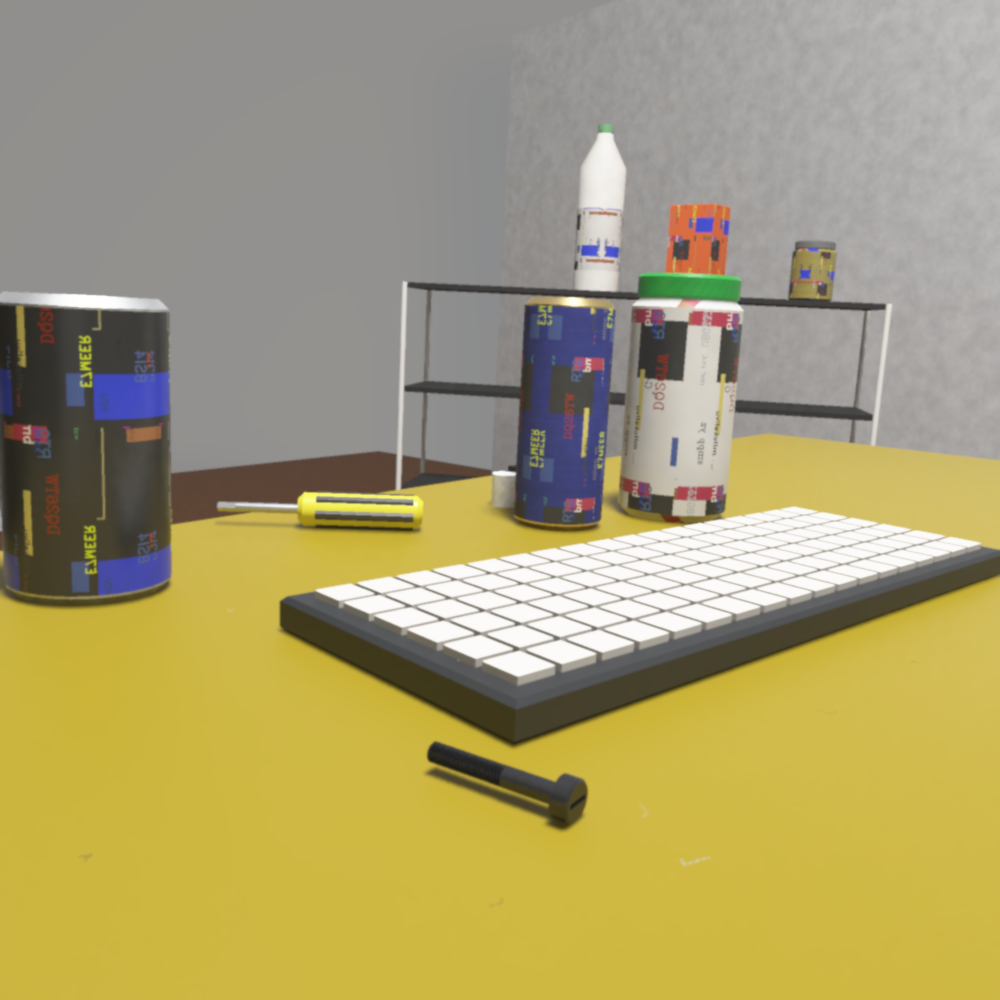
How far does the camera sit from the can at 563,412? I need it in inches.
22.3
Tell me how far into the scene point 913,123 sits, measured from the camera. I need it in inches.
144.7
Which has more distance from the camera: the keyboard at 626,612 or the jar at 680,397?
jar
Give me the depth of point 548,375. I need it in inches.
22.3
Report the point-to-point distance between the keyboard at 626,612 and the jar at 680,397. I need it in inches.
10.5
